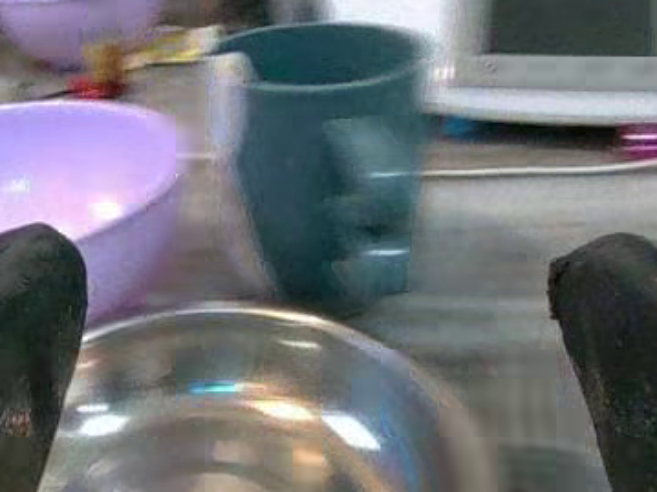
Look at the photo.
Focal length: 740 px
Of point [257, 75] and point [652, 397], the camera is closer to point [652, 397].
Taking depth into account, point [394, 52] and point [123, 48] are 33.4 cm apart.
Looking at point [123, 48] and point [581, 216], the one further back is point [123, 48].
